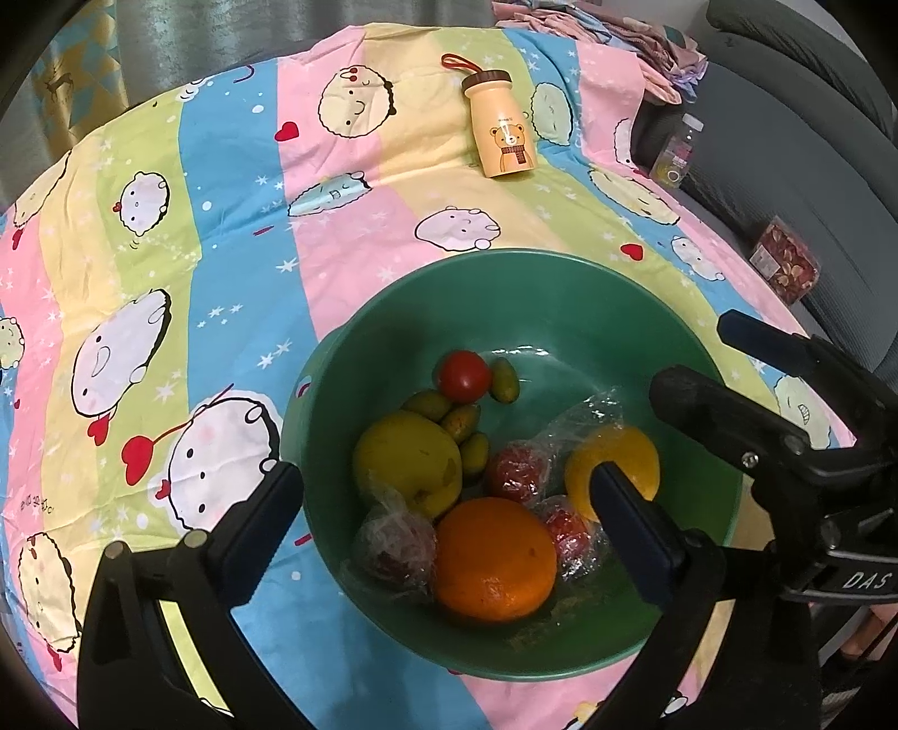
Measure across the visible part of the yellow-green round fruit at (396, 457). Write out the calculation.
True span ≈ 5.3 cm
Edge pixels: (356, 444), (462, 480)
Span in the image = √((462 - 356)² + (480 - 444)²) = 112 px
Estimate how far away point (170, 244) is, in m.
0.291
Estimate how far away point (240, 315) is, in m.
0.254
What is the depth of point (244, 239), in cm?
31.7
